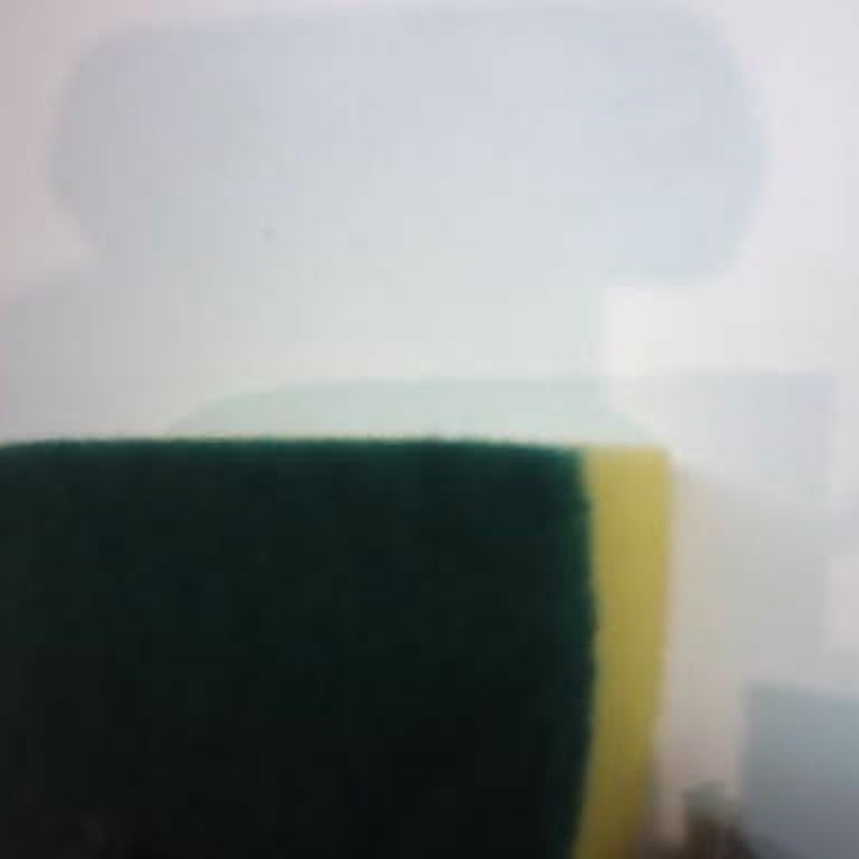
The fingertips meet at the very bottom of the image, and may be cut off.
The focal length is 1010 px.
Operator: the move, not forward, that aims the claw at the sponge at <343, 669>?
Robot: 7 mm left, then 19 mm up.
